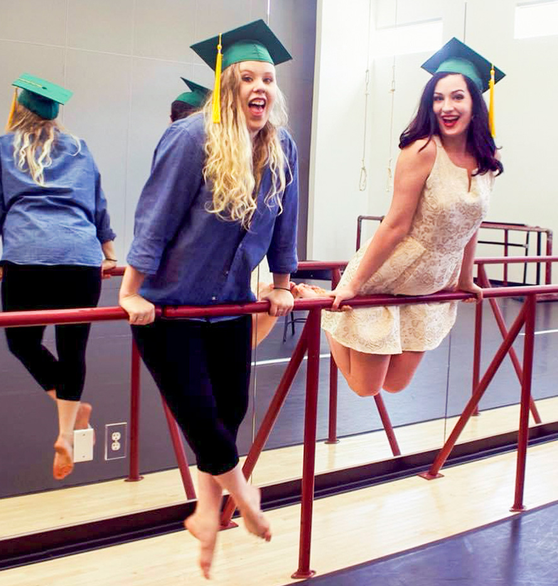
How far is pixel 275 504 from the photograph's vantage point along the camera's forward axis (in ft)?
10.5

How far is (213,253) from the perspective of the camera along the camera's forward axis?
210cm

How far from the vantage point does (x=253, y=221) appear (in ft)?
7.00

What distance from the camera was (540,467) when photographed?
385 centimetres

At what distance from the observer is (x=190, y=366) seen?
2121 mm

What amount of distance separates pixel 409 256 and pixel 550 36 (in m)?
3.49

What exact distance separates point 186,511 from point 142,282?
1129 mm

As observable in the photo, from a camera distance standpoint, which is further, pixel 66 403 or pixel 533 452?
pixel 533 452

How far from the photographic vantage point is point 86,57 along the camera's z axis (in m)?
3.15

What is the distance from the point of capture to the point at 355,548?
288cm

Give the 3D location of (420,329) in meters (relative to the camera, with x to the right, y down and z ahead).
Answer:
(0.50, 0.13, 3.06)

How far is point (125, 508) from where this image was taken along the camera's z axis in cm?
292

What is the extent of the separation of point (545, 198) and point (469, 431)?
218cm

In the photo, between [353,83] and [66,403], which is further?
[353,83]

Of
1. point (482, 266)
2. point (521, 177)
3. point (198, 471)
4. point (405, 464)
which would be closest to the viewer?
point (198, 471)

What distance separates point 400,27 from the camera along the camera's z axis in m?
4.27

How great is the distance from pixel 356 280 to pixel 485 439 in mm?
1610

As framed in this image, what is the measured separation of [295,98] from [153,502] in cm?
189

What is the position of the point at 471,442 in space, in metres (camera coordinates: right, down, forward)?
(0.88, 0.68, 4.00)

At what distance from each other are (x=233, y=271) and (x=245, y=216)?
0.15 metres

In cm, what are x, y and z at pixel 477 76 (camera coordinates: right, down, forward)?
(67, -73, 293)

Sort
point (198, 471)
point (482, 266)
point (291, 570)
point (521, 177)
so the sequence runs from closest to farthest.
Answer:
point (198, 471) < point (291, 570) < point (482, 266) < point (521, 177)

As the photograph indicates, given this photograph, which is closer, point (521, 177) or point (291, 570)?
point (291, 570)
